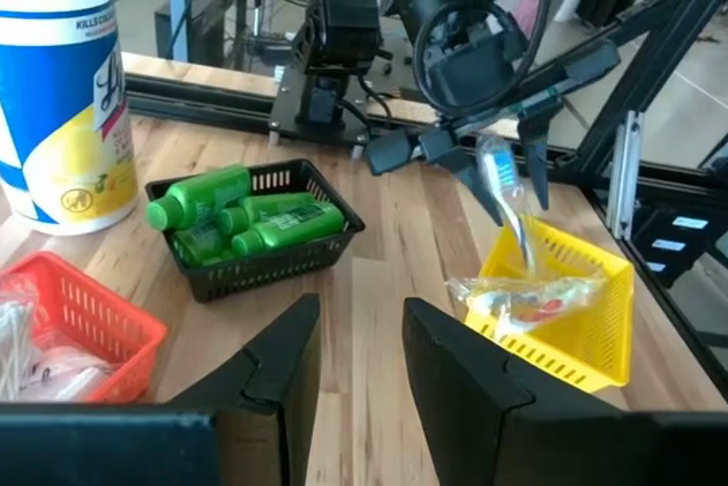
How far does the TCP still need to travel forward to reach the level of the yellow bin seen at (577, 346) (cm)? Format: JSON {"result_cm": 22.4}
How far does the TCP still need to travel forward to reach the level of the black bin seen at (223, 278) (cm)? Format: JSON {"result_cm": 20.5}
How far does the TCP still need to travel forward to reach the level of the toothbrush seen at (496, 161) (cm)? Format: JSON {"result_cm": 23.0}
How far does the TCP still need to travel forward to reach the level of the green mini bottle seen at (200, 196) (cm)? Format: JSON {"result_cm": 23.1}
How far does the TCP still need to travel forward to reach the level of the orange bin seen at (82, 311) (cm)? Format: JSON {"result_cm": 16.2}
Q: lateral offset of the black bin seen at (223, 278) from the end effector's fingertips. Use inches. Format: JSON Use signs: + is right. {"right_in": -3.4}
